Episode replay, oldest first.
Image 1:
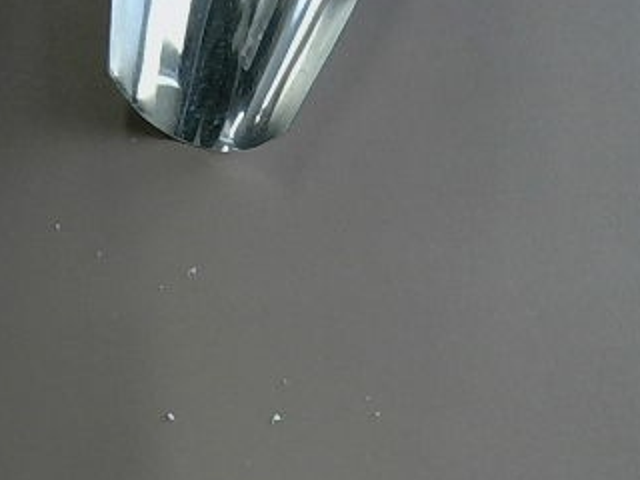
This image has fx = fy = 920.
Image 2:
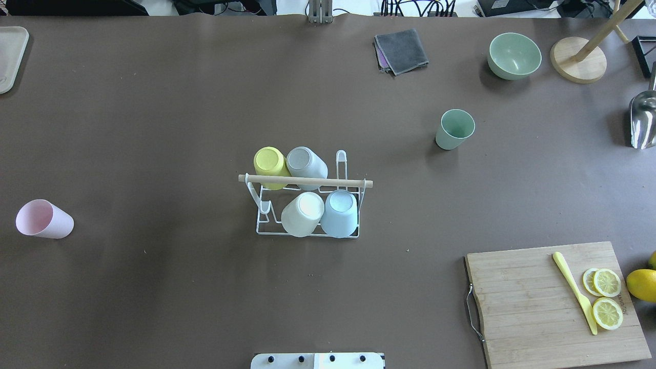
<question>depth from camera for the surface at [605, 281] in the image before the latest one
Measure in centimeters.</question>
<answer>~35.1 cm</answer>
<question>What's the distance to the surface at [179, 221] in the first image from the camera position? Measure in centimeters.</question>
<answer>~34.7 cm</answer>
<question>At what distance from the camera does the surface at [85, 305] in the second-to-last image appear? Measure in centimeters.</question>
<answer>~34.4 cm</answer>
